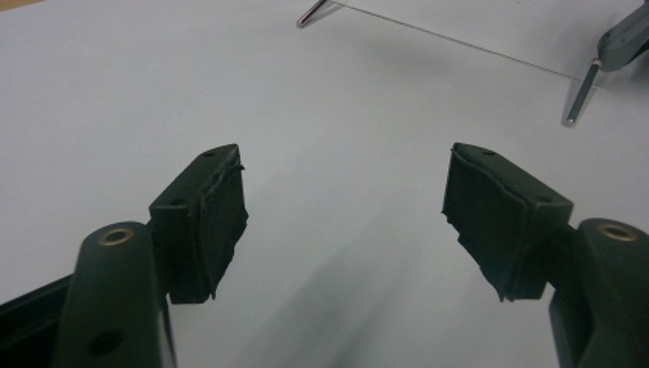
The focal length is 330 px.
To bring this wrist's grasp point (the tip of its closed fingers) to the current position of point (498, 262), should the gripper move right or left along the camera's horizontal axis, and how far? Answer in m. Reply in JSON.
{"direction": "right", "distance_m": 0.040}

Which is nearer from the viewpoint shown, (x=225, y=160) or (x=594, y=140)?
(x=225, y=160)

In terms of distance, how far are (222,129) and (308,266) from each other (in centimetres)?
10.0

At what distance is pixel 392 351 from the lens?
0.120 m

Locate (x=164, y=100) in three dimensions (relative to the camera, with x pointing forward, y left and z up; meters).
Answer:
(0.209, 0.101, 0.053)

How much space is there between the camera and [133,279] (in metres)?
0.060

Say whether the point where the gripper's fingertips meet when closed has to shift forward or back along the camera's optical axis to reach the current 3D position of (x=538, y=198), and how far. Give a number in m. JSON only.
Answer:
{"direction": "back", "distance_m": 0.033}

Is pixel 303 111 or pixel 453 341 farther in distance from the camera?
pixel 303 111

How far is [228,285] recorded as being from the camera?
133 millimetres

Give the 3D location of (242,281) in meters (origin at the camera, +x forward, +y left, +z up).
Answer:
(0.135, 0.033, -0.039)

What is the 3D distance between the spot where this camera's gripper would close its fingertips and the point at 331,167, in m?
0.071

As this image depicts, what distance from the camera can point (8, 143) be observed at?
17.7cm

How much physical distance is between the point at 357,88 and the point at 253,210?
0.390ft

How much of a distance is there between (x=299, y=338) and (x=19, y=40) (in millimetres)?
300

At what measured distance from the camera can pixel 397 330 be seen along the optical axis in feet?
0.411

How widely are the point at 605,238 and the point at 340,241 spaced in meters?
0.097

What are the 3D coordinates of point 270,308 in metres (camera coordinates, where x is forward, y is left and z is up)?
(0.128, 0.021, -0.048)

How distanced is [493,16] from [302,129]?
0.247m

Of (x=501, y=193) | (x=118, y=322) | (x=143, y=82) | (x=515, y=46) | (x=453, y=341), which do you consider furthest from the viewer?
(x=515, y=46)

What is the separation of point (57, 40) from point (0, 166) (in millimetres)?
136

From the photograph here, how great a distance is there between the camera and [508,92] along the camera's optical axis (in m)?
0.235

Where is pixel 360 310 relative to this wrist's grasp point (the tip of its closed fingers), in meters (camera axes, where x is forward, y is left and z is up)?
(0.022, -0.009, -0.054)

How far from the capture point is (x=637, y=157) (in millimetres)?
199

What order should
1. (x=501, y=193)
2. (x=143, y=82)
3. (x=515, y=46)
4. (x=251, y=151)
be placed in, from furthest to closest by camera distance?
(x=515, y=46) → (x=143, y=82) → (x=251, y=151) → (x=501, y=193)

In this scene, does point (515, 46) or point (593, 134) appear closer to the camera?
point (593, 134)

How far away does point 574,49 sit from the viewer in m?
0.281

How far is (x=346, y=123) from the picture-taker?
20.4 cm
